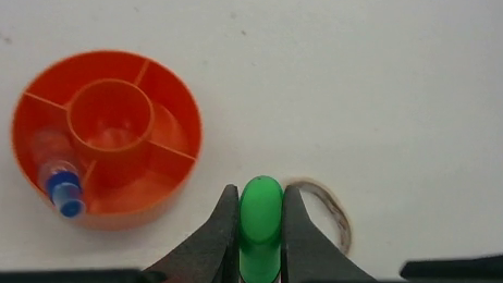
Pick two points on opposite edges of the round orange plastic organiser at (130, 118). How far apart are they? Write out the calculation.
Actual size ≈ 15.1 cm
Edges: (30, 83), (181, 186)
Size in the image = √((181 − 30)² + (186 − 83)²) = 183 px
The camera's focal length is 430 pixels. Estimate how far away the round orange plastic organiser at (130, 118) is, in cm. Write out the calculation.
Distance = focal length × actual size / size in the image = 430 × 15.1 / 183 = 35.5 cm
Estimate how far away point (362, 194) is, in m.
0.509
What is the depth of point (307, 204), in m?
0.482
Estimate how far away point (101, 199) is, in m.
0.387
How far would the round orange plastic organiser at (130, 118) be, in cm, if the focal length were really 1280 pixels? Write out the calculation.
Distance = focal length × actual size / size in the image = 1280 × 15.1 / 183 = 105.6 cm
